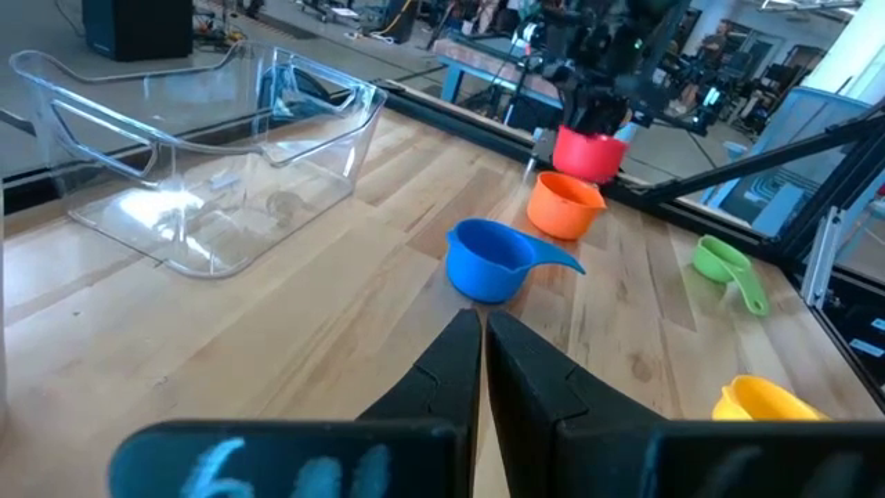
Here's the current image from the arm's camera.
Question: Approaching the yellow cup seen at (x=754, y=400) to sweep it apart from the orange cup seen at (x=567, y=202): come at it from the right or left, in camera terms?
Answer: left

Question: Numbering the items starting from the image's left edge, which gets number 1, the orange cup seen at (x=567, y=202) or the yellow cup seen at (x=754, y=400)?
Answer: the orange cup

